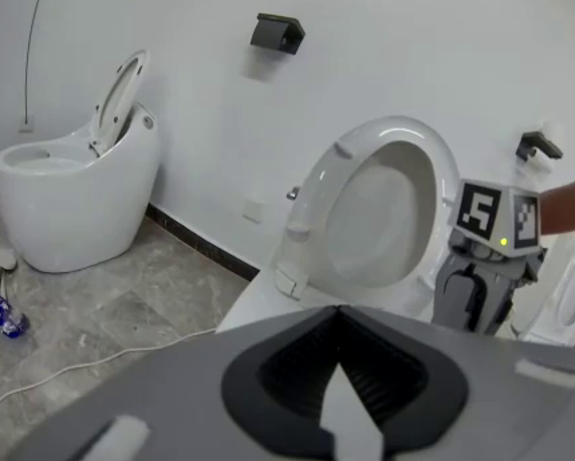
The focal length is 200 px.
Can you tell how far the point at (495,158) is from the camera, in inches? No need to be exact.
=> 18 inches.
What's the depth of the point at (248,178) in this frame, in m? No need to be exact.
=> 0.84 meters.
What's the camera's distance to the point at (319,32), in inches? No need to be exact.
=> 22 inches.
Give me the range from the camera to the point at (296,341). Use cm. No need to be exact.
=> 7 centimeters.
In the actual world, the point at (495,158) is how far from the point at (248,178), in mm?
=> 989 millimeters.
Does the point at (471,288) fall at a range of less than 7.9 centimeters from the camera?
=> Nope.
